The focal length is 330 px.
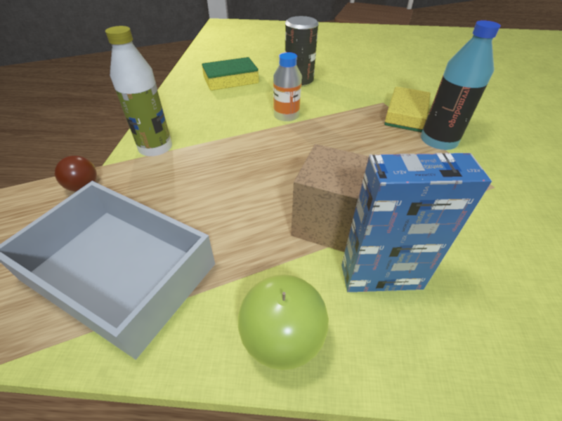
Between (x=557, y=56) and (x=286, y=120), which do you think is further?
(x=557, y=56)

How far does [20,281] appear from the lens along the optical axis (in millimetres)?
368

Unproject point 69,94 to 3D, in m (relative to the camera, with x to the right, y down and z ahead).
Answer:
(-1.458, -0.800, 2.241)

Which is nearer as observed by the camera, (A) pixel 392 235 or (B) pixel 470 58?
(A) pixel 392 235

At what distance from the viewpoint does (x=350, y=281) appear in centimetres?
34.8

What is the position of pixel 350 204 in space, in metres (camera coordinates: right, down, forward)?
(0.073, -0.006, 0.344)

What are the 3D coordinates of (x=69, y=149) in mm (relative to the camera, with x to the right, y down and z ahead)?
(-1166, -336, 1799)

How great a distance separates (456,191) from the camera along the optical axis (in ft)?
0.844

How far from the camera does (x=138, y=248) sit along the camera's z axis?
40.0cm

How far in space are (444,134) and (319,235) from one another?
30.3 cm

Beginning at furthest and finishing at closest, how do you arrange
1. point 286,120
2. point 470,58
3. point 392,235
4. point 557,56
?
1. point 557,56
2. point 286,120
3. point 470,58
4. point 392,235

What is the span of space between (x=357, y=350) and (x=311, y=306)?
0.088 m

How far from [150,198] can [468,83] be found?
0.487m

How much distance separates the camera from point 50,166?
169.6 cm

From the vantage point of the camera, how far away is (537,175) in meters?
0.511

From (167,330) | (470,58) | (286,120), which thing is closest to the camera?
(167,330)

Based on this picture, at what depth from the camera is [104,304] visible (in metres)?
0.348

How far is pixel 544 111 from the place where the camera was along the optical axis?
65.0 centimetres

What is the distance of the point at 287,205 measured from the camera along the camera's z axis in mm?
458

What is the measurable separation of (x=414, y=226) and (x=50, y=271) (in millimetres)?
398

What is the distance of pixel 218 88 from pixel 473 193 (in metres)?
0.578

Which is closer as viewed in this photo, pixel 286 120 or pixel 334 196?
pixel 334 196

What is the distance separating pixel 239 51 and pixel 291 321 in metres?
0.781
